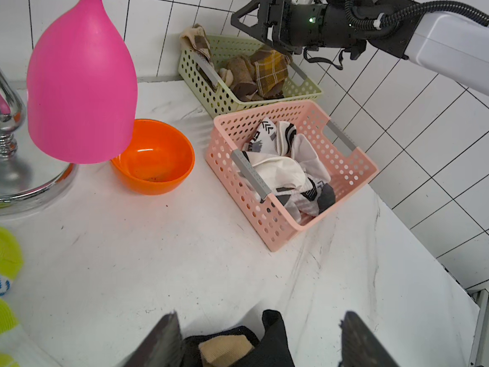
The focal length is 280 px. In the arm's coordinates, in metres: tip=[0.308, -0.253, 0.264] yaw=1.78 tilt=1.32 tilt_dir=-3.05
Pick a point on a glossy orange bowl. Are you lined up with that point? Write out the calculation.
Glossy orange bowl: at (154, 165)
Going straight down, the gripper lands: below the image
Offset right in the image ≈ -0.050 m
Offset up in the image ≈ 0.267 m
Image right, in the arm's axes = (cos(yaw), sin(yaw)) = (cos(1.78), sin(1.78)) = (-0.208, 0.978)
Image up, in the arm's axes = (-sin(yaw), cos(yaw)) = (-0.978, -0.208)
Move = offset right · image right + offset up · image up = -0.050 · (-0.208, 0.978) + 0.267 · (-0.978, -0.208) = (-0.251, -0.104) m
Goal = tip + move = (0.308, -0.253) + (-0.251, -0.104) = (0.057, -0.357) m
Distance to move = √((-0.251)² + (-0.104)²) = 0.272 m
Lined up (within 0.02 m)? 0.272 ≥ 0.02, so no
